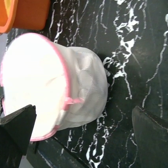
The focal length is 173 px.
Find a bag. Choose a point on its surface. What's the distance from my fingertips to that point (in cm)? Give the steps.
Where the fingertips would meet: at (82, 108), depth ≈ 14.9 cm
Bag: at (54, 82), depth ≈ 22.6 cm
Ahead = object depth − fingertip depth = 22.6 − 14.9 = 7.7 cm
Right of the fingertips ≈ -4.1 cm
Down from the fingertips ≈ -2.5 cm
Total distance = √(ahead² + right² + down²) = √(7.7² + (-4.1)² + (-2.5)²) = 9.1 cm
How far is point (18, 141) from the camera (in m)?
0.113
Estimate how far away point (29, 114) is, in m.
0.135
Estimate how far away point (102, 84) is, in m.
0.266
